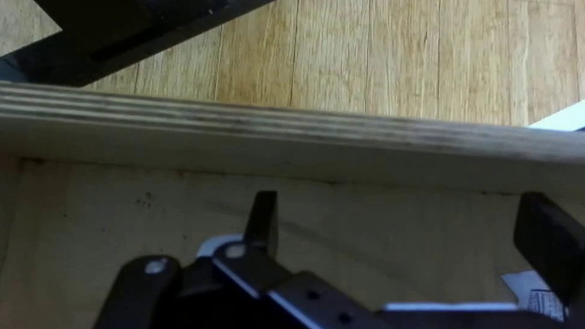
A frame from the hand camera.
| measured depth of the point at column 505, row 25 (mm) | 851 |
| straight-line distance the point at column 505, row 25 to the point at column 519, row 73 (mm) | 100 |
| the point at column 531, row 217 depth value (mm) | 147 |
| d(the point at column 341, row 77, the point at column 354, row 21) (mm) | 115 |
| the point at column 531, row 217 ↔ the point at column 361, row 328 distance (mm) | 96 |
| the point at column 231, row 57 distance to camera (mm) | 818 |
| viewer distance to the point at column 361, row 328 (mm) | 81 |
